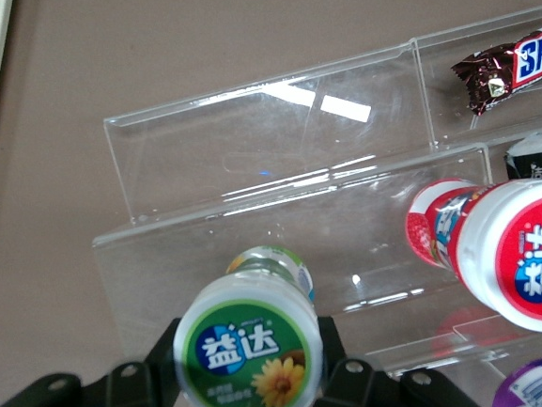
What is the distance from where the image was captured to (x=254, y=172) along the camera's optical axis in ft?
0.950

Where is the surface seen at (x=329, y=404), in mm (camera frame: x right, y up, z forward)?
(13, -46, 82)

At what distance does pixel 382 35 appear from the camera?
0.281 meters

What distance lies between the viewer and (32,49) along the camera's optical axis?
0.286 m

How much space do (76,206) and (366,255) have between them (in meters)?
0.238

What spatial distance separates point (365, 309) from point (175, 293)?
0.514 feet

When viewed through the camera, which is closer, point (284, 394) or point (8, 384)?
point (284, 394)

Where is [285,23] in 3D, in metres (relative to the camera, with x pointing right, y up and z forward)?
(0.011, 0.140, 0.282)

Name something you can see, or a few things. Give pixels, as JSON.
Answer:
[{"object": "clear acrylic stepped rack", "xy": [283, 215]}]

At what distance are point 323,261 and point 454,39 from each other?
20.3 cm

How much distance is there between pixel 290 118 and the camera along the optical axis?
11.27 inches

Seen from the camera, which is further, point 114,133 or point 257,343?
point 114,133

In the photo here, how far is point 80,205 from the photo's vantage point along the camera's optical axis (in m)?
0.294

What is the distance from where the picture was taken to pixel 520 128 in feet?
0.916

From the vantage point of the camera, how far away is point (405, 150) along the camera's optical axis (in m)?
0.286

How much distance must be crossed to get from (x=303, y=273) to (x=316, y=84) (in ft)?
0.511

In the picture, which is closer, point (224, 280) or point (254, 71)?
point (224, 280)

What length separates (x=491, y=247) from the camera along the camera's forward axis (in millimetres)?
125
